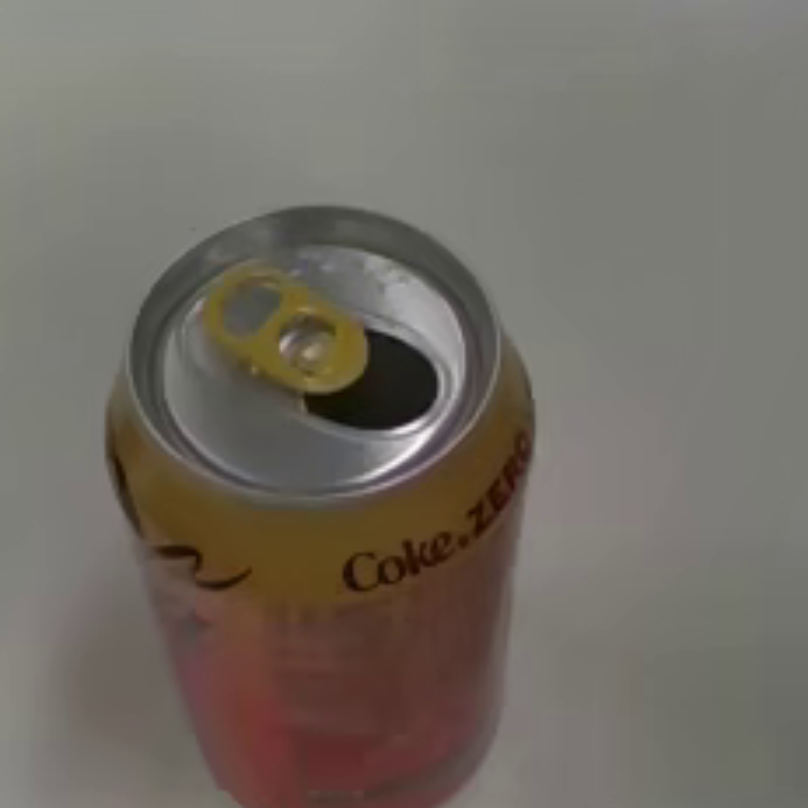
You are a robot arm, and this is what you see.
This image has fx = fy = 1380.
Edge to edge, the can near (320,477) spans 2.4 inches.
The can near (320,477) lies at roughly 7.4 inches from the camera.
